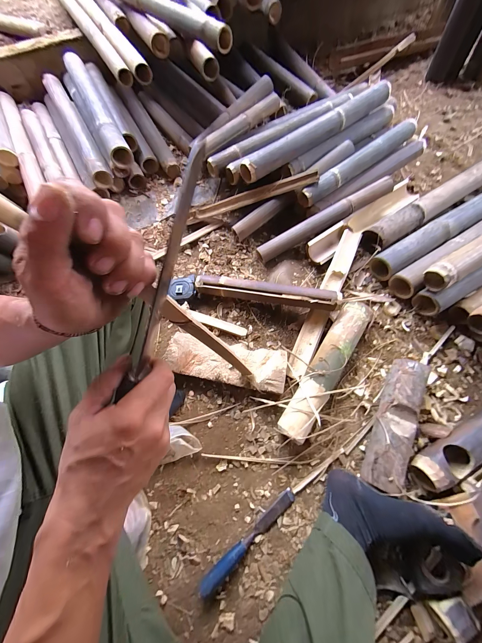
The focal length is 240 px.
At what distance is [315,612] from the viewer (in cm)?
34.1

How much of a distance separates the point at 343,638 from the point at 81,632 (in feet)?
1.191

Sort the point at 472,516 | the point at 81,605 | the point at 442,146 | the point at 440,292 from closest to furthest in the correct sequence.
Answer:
1. the point at 81,605
2. the point at 472,516
3. the point at 440,292
4. the point at 442,146

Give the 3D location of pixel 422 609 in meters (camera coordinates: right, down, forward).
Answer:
(0.318, 0.503, 0.421)

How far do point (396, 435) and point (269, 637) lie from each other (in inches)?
14.54

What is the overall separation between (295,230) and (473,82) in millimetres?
1236

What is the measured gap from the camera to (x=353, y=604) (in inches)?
13.98

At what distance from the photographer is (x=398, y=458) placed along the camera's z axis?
463 mm

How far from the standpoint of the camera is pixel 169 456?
0.540 m

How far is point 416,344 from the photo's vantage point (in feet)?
2.008

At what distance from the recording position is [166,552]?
0.483 meters

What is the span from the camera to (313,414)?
0.499 m

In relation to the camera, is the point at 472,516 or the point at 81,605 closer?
the point at 81,605

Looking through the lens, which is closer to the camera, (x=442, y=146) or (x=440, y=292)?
(x=440, y=292)

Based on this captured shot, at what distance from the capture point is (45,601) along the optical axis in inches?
6.46

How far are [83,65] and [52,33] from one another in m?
0.151

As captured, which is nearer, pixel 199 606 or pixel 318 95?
pixel 199 606

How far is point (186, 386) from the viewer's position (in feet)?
1.974

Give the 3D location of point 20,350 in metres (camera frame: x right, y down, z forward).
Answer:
(-0.240, 0.031, 0.264)

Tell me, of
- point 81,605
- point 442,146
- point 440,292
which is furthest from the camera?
point 442,146

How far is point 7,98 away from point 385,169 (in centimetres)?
137.5

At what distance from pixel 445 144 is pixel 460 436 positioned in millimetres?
1085

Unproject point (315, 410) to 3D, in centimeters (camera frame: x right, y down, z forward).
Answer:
(15.6, 18.7, 50.1)
